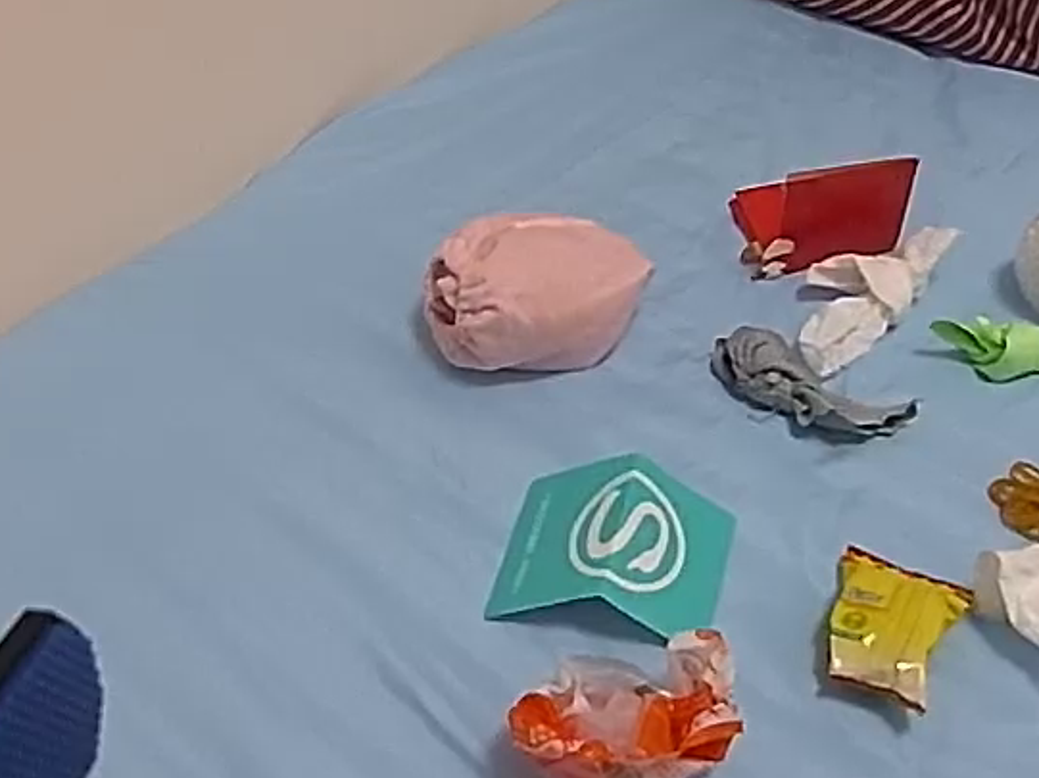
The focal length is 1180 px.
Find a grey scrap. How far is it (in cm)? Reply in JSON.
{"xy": [805, 383], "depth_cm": 62.7}
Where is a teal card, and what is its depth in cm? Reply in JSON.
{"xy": [613, 546], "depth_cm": 52.8}
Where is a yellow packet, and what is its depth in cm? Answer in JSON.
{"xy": [886, 627], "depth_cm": 49.8}
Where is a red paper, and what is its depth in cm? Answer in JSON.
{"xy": [824, 210], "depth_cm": 70.1}
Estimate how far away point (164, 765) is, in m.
0.47
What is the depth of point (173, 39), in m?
0.77
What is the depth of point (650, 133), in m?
0.88
